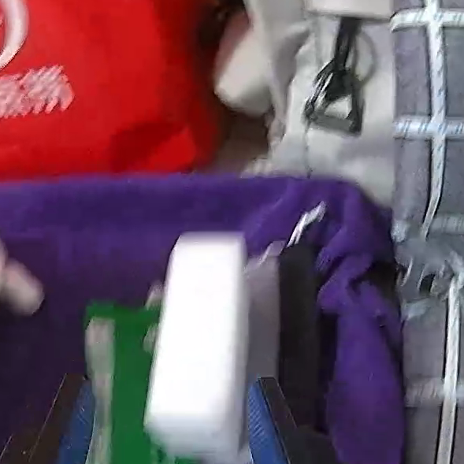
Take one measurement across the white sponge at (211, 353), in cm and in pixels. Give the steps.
Actual span ≈ 3.4 cm
Edges: (154, 353), (248, 354)
Span in the image = √((248 - 154)² + (354 - 353)²) = 94 px
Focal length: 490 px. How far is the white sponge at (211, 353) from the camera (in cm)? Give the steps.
Depth = focal length × actual span / span in the image = 490 × 3.4 / 94 = 17.7 cm
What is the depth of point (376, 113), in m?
0.226
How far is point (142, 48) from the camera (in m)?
0.248
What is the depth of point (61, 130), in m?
0.305
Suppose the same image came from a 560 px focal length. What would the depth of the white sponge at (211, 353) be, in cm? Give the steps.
Depth = focal length × actual span / span in the image = 560 × 3.4 / 94 = 20.3 cm
